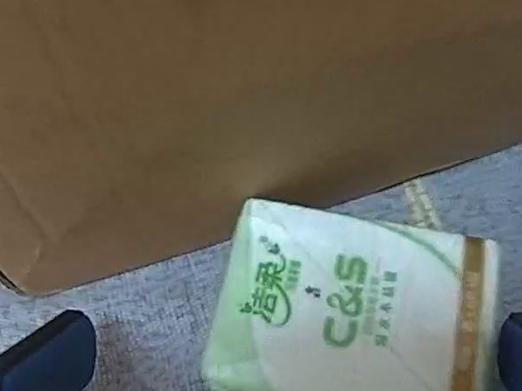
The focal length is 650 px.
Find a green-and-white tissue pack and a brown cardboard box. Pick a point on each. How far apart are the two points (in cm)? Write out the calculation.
Green-and-white tissue pack: pixel (350, 317), depth ≈ 13.7 cm
Brown cardboard box: pixel (331, 32), depth ≈ 11.4 cm
Difference in the image plane ≈ 5.6 cm
Depth difference = 13.7 − 11.4 = 2.3 cm
Total distance = √(difference in the image plane² + depth difference²) = √(5.6² + 2.3²) = 6.1 cm
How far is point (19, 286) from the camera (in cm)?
15.6
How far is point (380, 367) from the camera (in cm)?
13.1
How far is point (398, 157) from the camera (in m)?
0.163
